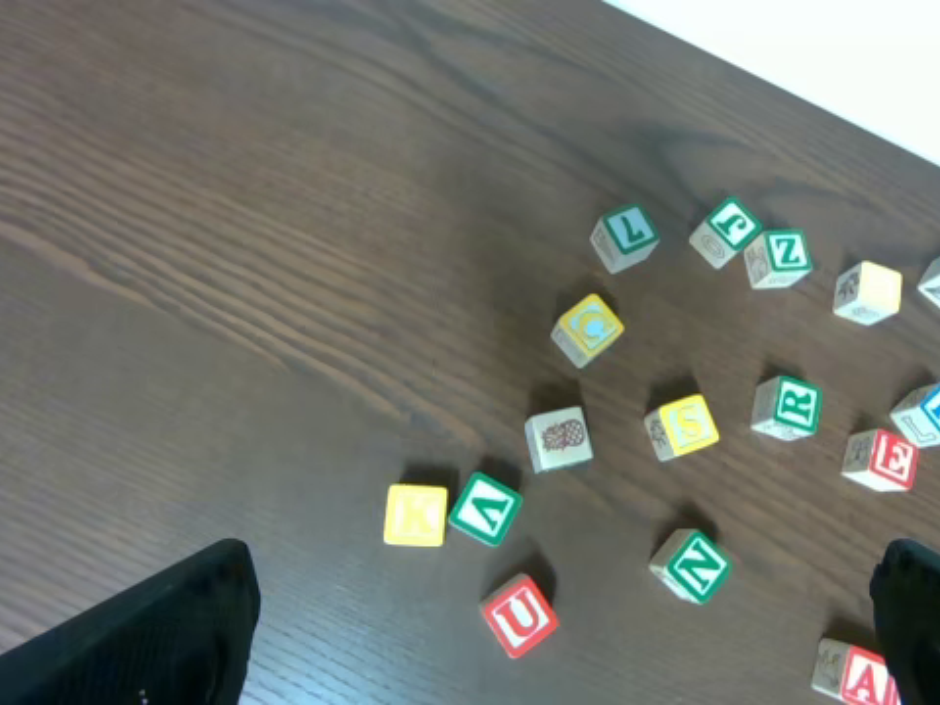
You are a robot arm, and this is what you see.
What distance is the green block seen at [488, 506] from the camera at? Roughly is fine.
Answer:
The distance between the lens and the green block seen at [488, 506] is 34cm.
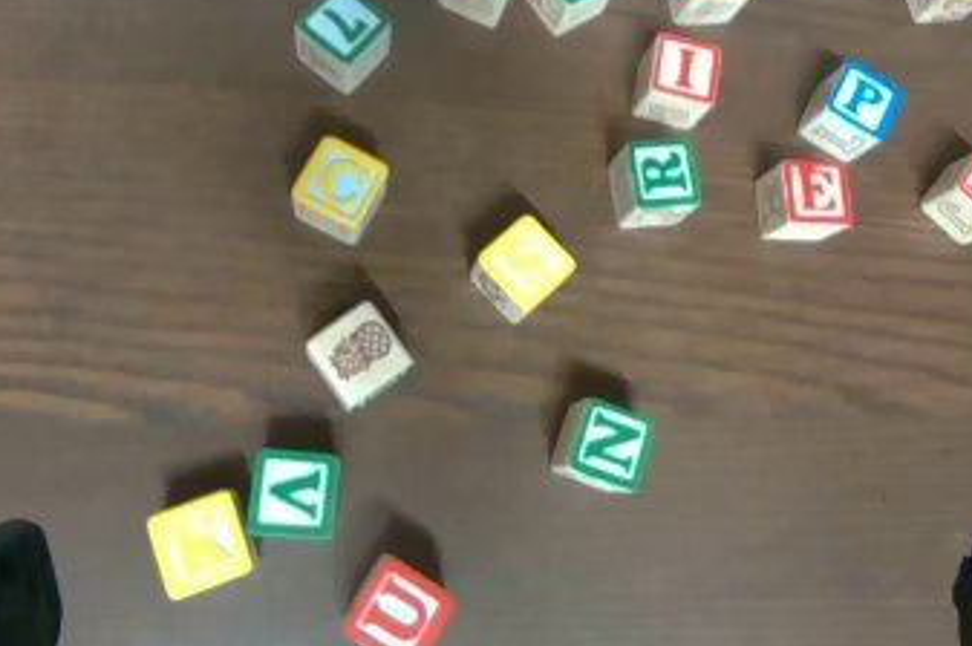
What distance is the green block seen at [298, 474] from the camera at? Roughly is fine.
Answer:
The distance between the lens and the green block seen at [298, 474] is 34cm.
